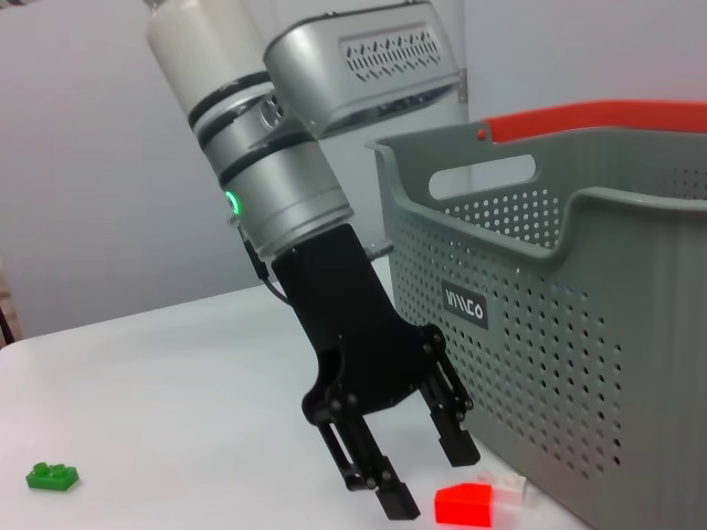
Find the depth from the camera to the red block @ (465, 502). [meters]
0.388
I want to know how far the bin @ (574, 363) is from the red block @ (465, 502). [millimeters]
108
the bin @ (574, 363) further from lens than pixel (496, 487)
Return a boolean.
false
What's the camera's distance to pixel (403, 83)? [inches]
12.7
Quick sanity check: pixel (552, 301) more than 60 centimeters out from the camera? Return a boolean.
false
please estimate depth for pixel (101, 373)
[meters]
0.651
